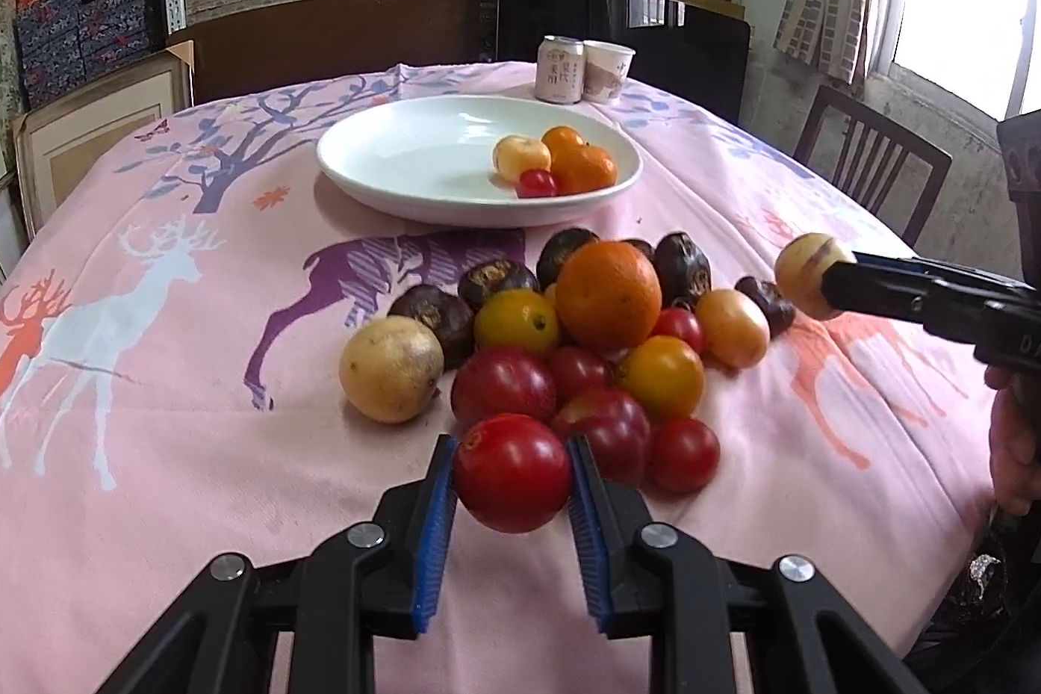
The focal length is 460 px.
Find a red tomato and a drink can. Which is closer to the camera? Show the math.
Red tomato: at (511, 476), depth ≈ 9.9 cm
Drink can: at (560, 69), depth ≈ 52.6 cm
Comparison: 9.9 < 52.6
Closer: red tomato
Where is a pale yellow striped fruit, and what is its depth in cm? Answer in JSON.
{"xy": [801, 279], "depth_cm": 15.0}
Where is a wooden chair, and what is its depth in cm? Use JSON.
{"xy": [868, 159], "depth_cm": 70.7}
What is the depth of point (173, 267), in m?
0.245
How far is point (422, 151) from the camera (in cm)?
37.6
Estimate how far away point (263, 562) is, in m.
0.129
